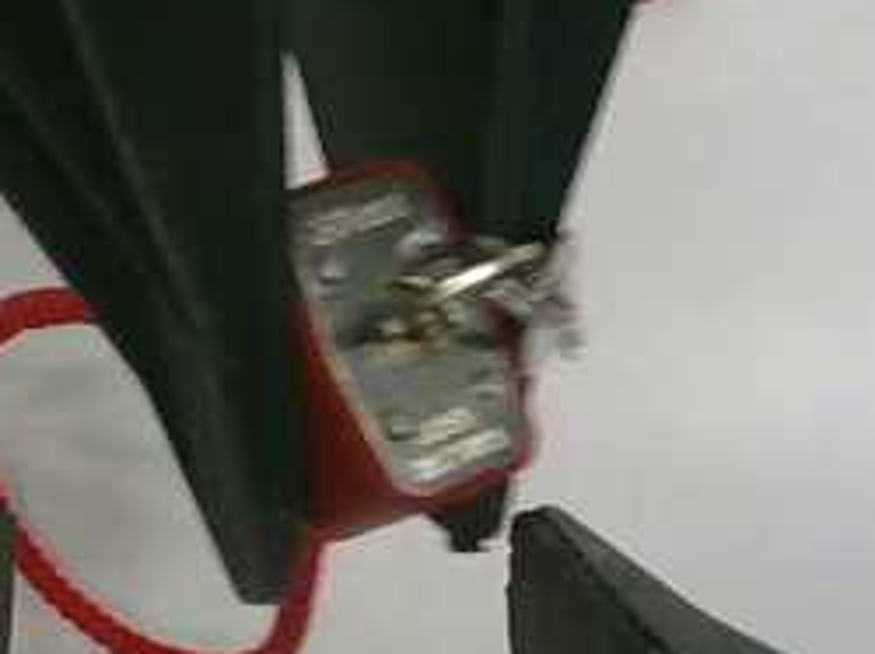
How wide is the small red rectangular padlock @ (418, 417) where the fingers would close on it in centimeters? A rough figure will do.
2 centimetres
What length does the small red rectangular padlock @ (418, 417) have in centimeters? A rough figure will do.
3 centimetres
